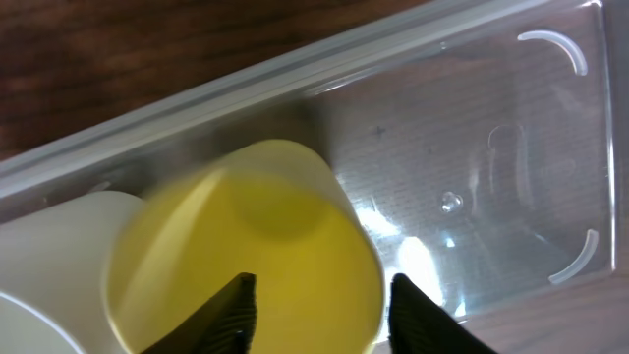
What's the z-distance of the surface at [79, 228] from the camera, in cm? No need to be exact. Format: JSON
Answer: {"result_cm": 12}
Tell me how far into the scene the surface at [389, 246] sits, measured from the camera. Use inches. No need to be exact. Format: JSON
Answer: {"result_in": 7}
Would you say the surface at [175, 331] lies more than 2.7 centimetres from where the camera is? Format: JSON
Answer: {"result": true}
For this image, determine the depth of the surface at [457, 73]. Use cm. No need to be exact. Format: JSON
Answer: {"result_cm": 15}
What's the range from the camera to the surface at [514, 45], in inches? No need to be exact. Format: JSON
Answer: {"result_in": 6}
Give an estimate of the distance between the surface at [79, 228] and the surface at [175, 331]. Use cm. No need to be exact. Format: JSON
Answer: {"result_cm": 9}
